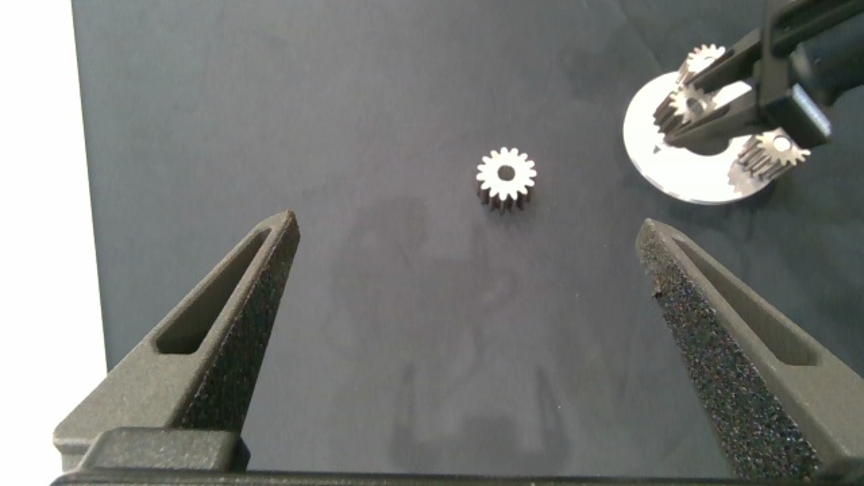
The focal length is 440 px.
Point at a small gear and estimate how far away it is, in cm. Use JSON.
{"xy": [505, 170], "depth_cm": 39.1}
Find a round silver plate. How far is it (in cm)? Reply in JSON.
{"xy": [704, 180], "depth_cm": 39.1}
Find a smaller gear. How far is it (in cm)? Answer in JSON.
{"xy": [694, 60], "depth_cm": 38.9}
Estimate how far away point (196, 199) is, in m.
0.420
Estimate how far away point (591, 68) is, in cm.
44.3
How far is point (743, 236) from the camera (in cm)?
37.6
